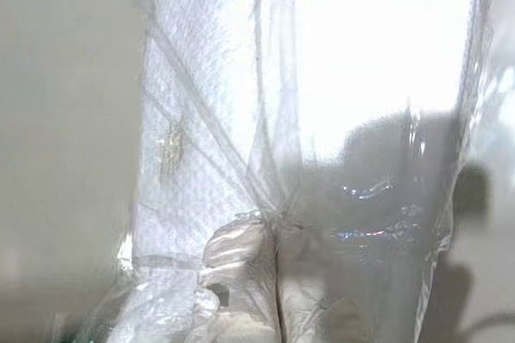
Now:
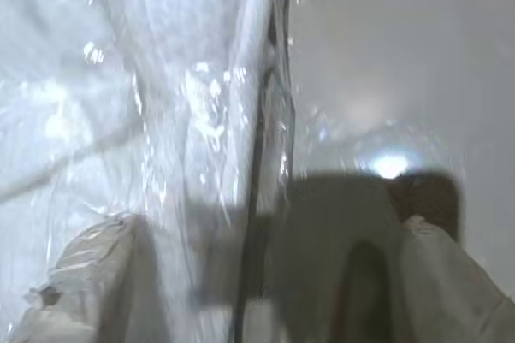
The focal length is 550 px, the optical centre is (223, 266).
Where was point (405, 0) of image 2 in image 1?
out of view
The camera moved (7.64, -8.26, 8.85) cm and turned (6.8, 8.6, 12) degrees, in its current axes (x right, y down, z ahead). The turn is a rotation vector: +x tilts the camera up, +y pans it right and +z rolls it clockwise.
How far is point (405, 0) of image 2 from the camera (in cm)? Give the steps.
Same point in image 1: out of view, so can't triangulate
Depth ≈ 14.8 cm
